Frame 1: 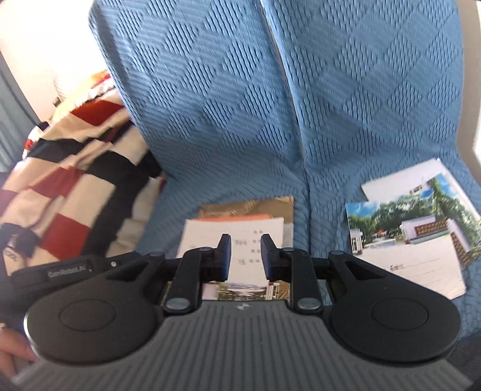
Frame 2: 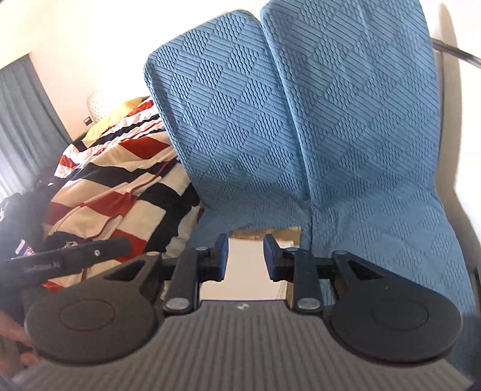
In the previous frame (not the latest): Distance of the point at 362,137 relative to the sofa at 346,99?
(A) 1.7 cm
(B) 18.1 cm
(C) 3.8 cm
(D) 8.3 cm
(D)
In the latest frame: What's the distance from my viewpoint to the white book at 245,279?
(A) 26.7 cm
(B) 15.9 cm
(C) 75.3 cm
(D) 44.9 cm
(D)
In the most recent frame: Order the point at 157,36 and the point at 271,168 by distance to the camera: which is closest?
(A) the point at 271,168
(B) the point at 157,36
(A)
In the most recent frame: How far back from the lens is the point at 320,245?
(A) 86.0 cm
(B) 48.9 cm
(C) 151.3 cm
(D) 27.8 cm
(B)
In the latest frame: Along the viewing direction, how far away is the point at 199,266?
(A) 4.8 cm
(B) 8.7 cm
(B)
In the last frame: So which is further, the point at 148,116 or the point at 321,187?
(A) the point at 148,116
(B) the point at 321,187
(A)
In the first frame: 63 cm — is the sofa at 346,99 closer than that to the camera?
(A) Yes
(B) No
(A)
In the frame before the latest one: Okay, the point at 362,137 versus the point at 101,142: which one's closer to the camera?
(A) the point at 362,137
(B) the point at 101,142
(A)
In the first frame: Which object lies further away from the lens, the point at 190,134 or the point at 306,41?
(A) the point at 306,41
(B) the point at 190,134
(B)
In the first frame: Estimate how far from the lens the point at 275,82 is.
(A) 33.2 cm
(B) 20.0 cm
(A)
